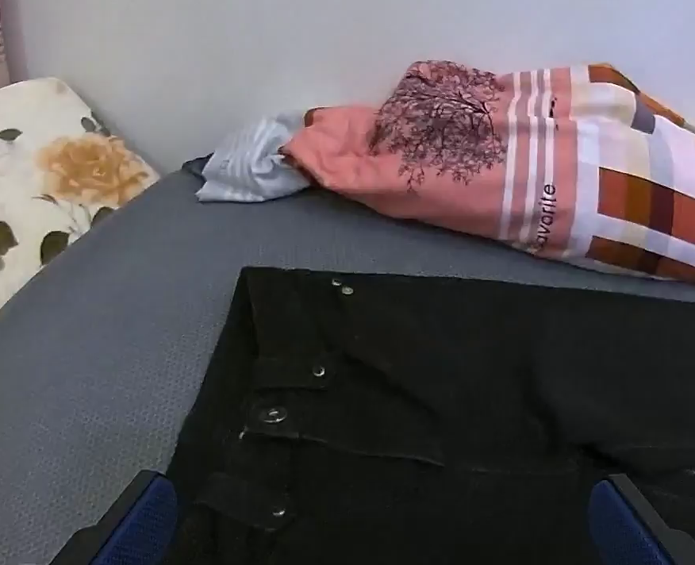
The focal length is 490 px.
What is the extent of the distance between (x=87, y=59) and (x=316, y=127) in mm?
522

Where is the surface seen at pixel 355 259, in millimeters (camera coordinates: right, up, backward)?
(9, 24, -507)

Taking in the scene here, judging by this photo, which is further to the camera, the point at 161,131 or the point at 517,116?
the point at 161,131

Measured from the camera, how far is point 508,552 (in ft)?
0.739

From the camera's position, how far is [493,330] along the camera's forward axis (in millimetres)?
393

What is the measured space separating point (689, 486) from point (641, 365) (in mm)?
124

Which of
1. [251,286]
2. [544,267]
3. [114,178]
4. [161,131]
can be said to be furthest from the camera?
[161,131]

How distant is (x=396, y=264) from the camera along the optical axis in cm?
49.8

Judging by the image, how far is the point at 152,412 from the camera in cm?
34.1

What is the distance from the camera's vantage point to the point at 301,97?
689 mm

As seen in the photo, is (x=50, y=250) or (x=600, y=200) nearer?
(x=600, y=200)

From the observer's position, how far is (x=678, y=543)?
0.067m

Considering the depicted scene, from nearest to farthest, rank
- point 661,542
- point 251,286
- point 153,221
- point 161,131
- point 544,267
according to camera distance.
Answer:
point 661,542
point 251,286
point 544,267
point 153,221
point 161,131

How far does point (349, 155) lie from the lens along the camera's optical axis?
0.578 m

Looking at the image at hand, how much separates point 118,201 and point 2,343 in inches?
11.75

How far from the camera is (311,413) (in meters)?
0.320

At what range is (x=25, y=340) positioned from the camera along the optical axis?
1.333 ft

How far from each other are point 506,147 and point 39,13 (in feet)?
2.954

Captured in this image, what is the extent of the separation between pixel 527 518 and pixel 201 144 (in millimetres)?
742

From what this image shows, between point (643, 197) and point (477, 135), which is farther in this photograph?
point (477, 135)

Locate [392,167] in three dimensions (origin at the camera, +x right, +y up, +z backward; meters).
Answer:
(0.049, 0.129, -0.533)

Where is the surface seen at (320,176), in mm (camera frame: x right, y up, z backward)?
(-33, 126, -568)

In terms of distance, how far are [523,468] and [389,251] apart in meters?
0.292
